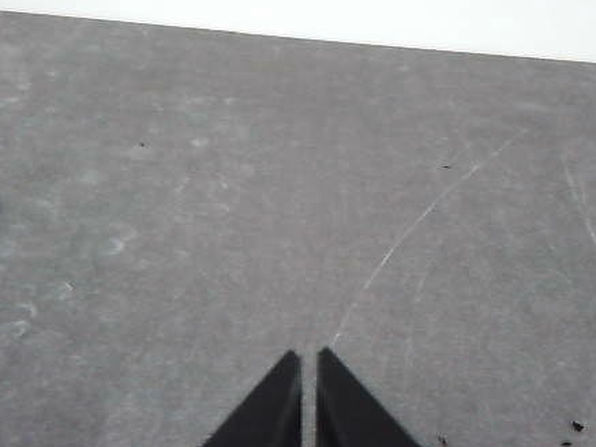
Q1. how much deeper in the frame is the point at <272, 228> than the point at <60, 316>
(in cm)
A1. 7.8 centimeters

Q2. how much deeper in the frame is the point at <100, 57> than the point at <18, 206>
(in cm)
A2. 21.8 centimeters

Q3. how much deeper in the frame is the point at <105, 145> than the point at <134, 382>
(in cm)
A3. 17.8 centimeters

